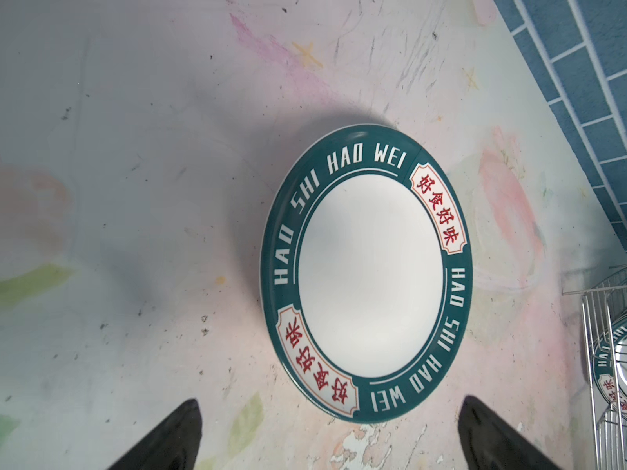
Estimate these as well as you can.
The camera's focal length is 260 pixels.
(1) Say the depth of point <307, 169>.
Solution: It's roughly 6.0 in from the lens.
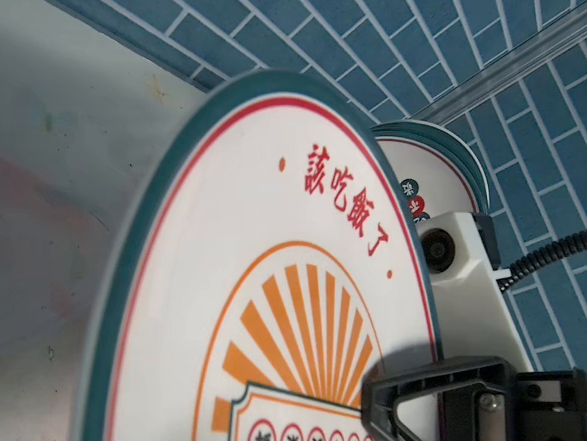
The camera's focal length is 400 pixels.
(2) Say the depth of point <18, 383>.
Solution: It's roughly 7.8 in from the lens.
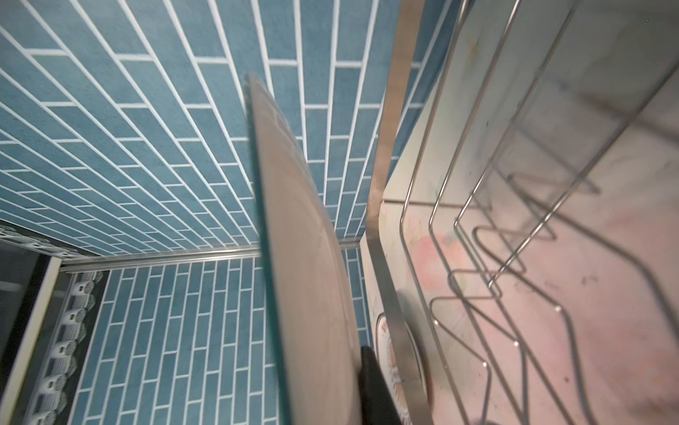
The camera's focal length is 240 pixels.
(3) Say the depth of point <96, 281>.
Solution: It's roughly 29.9 in from the lens.
